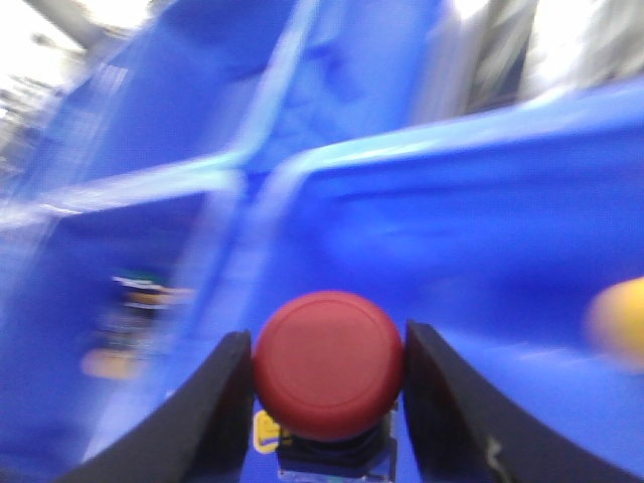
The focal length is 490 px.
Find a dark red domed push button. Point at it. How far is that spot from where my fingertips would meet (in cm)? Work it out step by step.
Where the fingertips would meet: at (328, 364), depth ≈ 11.7 cm
Dark red domed push button: at (327, 357), depth ≈ 10.9 cm
Ahead = object depth - fingertip depth = 10.9 - 11.7 = -0.8 cm
Right of the fingertips ≈ 0.0 cm
Down from the fingertips ≈ -0.4 cm
Distance = sqrt(ahead^2 + right^2 + down^2) = sqrt((-0.8)^2 + 0.0^2 + (-0.4)^2) = 0.9 cm
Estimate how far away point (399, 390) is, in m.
0.11
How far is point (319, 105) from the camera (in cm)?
35.3
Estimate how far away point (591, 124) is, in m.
0.15
